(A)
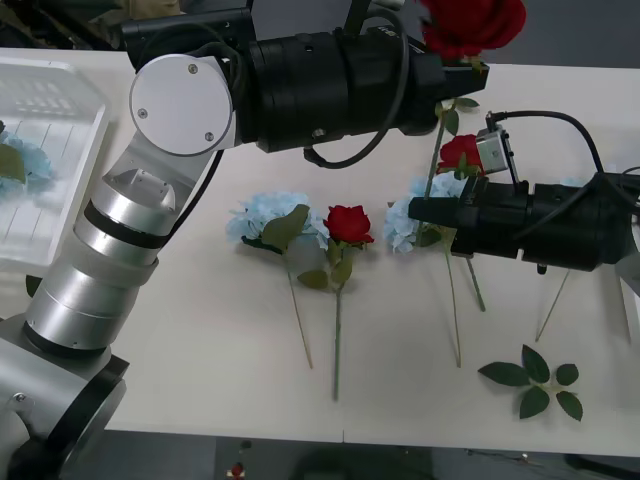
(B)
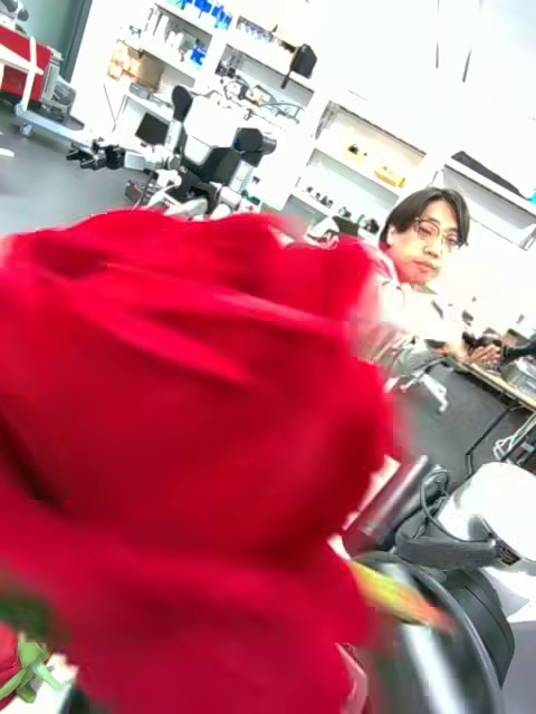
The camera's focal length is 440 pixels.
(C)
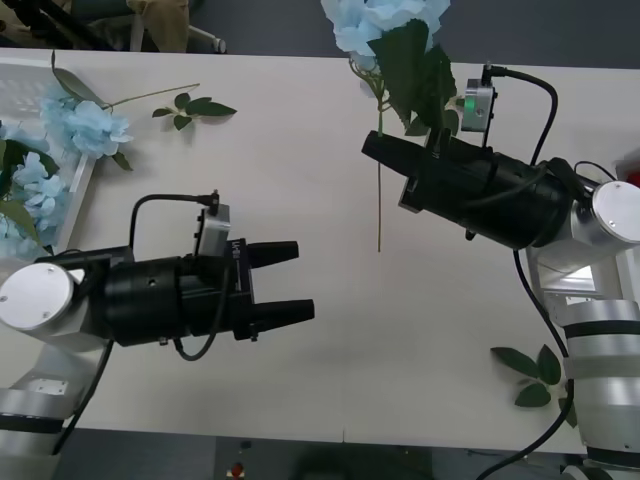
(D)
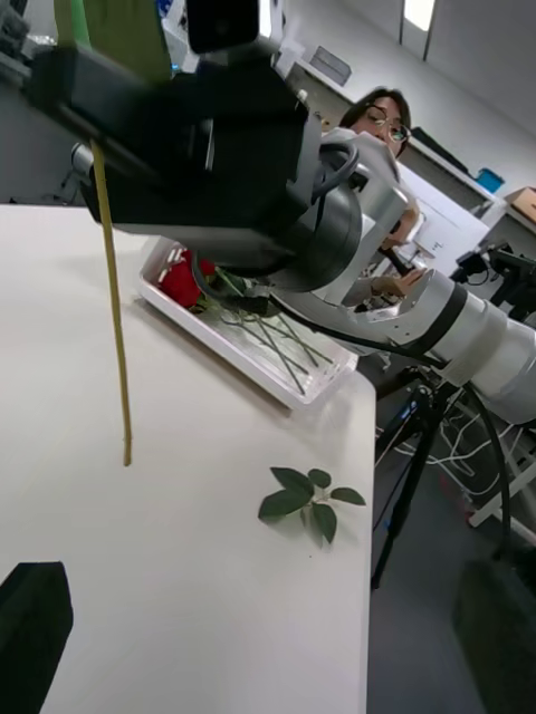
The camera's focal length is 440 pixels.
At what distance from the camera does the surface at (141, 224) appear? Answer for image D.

Approximately 0.2m.

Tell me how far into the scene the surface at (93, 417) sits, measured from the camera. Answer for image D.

Somewhere near 0.4m.

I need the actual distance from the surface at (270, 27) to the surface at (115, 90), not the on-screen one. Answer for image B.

Roughly 2.4m in a straight line.

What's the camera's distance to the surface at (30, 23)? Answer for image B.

5.2m, roughly.

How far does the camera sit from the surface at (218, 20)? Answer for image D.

I'd say 0.2m.

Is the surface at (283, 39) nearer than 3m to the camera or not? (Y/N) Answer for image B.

N

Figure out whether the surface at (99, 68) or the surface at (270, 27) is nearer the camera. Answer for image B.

Looks like the surface at (270, 27).

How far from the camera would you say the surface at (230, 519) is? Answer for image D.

It's roughly 0.4m from the lens.

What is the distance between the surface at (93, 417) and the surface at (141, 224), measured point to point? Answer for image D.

About 0.3m apart.

